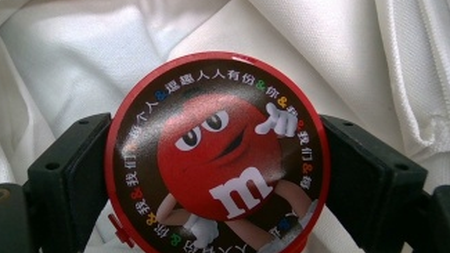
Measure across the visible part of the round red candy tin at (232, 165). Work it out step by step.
True size ≈ 5.9 cm
Opposite edges: (105, 165), (328, 165)
Size in the image = 328 - 105 = 223 px
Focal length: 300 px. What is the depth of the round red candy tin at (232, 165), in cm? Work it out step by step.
Distance = focal length × true size / size in the image = 300 × 5.9 / 223 = 7.9 cm
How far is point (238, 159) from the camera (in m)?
0.077
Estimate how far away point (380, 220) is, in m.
0.072
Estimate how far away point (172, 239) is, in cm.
7.4
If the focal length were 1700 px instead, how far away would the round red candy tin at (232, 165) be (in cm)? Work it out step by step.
Distance = focal length × true size / size in the image = 1700 × 5.9 / 223 = 45.0 cm
